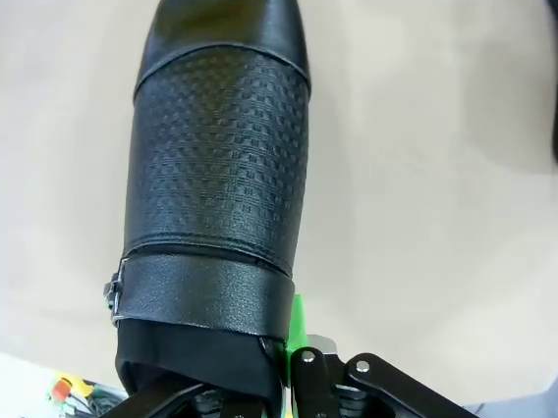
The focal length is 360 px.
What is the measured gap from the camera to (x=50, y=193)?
302 mm

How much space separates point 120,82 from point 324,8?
0.533 feet

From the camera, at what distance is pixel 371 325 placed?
0.312 metres

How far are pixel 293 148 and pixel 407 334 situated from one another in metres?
0.258

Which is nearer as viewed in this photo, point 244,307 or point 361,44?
point 244,307

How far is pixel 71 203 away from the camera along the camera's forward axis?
30.2 centimetres

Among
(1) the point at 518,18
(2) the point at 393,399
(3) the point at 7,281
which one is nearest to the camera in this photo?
(2) the point at 393,399

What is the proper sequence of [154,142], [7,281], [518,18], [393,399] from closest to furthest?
[393,399], [154,142], [518,18], [7,281]

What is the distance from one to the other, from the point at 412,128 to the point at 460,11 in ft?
0.304

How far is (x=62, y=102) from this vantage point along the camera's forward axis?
0.261 m

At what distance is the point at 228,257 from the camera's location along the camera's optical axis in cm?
10.9

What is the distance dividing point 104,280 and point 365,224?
0.266 metres

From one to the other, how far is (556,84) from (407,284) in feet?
0.682

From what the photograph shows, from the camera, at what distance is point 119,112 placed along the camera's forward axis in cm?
25.8

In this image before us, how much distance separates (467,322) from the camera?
297 millimetres

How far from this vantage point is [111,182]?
0.287 m

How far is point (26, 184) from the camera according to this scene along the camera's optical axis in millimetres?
303

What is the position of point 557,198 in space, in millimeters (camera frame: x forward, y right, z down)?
(235, 234, -10)

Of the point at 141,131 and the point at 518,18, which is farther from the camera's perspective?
the point at 518,18

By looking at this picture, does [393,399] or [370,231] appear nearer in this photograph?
[393,399]

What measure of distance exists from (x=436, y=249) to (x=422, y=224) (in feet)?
0.092

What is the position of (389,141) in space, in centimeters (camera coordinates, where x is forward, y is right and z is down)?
(24.1, 7.8, -4.8)

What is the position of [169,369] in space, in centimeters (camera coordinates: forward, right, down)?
(9.2, -3.2, 4.6)
